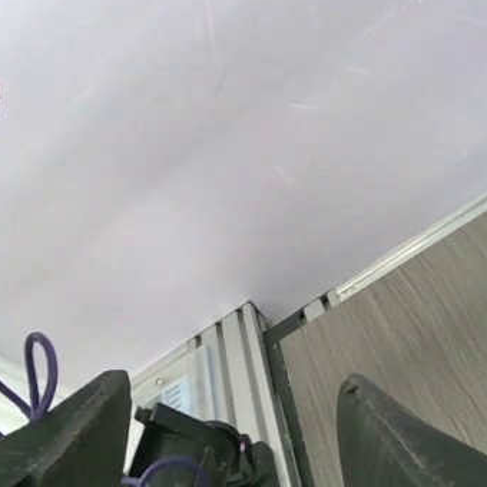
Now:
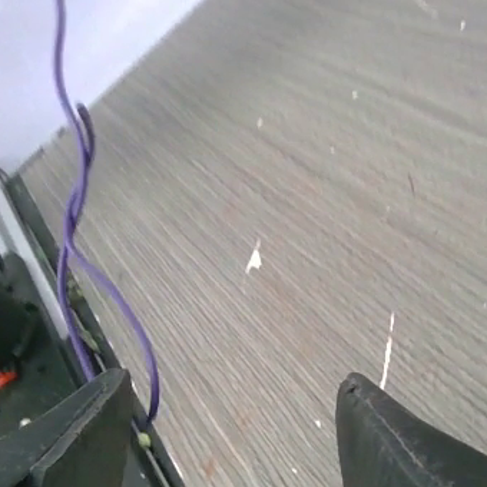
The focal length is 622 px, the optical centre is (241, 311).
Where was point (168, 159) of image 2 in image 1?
[429, 400]
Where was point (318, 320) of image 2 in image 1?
out of view
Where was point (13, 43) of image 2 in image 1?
[294, 209]
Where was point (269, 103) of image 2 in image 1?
out of view
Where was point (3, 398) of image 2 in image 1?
out of view
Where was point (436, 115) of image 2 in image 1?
out of view
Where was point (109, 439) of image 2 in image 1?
on the gripper
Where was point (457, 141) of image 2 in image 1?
out of view
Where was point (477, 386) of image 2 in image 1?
out of view
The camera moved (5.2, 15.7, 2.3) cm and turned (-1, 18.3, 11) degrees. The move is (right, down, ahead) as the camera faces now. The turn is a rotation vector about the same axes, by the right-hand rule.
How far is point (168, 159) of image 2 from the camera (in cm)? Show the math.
In image 1: (429, 400)
Lens distortion: small
With the camera's turn undone = (429, 400) rotated by (1, -18.3, -11) degrees = (238, 368)
Shift in y = 368 - 159 = 209 px
Pixels from centre = 368 - 311 = 57 px
Depth = (focal length × move down - pixels from centre × move ahead) / shift = (622 × 15.7 - 57 × 2.3) / 209 = (9765.4 - 131.1) / 209 = 9634.3 / 209 = 46.1 cm
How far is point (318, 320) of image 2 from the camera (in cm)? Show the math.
In image 1: out of view, so can't triangulate
Estimated depth ≈ 30.7 cm
